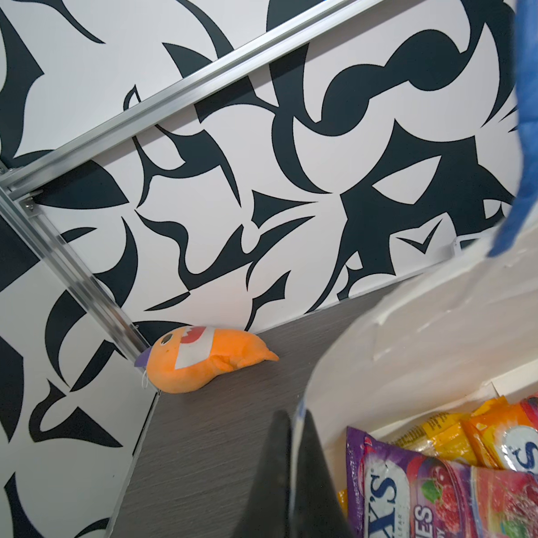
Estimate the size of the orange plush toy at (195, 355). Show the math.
True size: about 18.3 cm
Edge pixels: (146, 373), (253, 335)
Apparent size = sqrt((253 - 146)^2 + (373 - 335)^2) = 114 px
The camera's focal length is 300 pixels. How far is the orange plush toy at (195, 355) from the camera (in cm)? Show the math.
Depth = focal length * true size / apparent size = 300 * 18.3 / 114 = 48.2 cm
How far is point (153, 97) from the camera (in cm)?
41.6
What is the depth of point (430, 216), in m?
0.54
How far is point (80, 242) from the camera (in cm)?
53.0
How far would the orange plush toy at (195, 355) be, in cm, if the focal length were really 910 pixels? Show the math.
Depth = focal length * true size / apparent size = 910 * 18.3 / 114 = 146.1 cm
